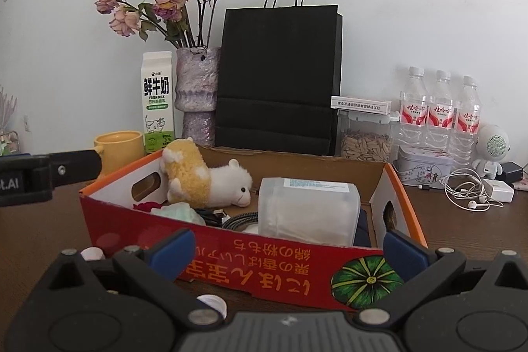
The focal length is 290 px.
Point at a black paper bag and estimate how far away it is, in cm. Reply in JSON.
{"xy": [278, 76], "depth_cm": 56.6}
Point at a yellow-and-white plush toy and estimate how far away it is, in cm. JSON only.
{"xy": [204, 180], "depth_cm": 36.1}
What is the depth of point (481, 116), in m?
0.562
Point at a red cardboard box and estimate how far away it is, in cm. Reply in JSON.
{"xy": [251, 268], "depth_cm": 22.2}
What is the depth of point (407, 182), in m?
0.518
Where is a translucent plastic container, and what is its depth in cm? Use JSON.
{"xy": [309, 211], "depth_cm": 23.2}
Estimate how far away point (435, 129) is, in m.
0.560
